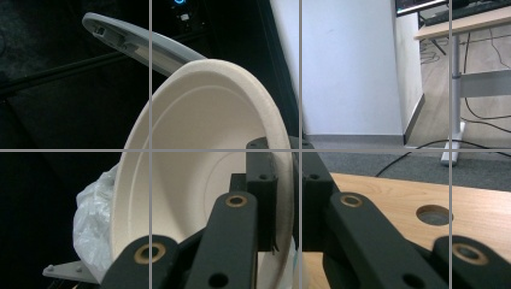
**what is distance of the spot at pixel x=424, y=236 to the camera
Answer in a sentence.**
The camera is separated from the spot at pixel x=424, y=236 by 39.0cm.

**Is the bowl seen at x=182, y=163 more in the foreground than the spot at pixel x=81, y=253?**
Yes

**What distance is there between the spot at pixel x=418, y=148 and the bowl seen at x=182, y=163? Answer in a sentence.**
The 3D distance between the spot at pixel x=418, y=148 and the bowl seen at x=182, y=163 comes to 179.2cm.

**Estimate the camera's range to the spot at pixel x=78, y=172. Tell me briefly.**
The depth at the spot at pixel x=78, y=172 is 112.7cm.

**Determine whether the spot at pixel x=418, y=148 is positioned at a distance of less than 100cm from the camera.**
No

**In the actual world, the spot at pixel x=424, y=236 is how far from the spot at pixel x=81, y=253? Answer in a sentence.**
The real-world distance between the spot at pixel x=424, y=236 and the spot at pixel x=81, y=253 is approximately 44.2cm.

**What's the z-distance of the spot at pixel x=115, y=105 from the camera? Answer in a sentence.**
The estimated depth of the spot at pixel x=115, y=105 from the camera is 122.7cm.

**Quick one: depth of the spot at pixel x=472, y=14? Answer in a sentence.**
Looking through the camera, the spot at pixel x=472, y=14 is about 121.2cm away.

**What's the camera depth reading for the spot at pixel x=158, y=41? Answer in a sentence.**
Measured from the camera, the spot at pixel x=158, y=41 is 20.1cm away.

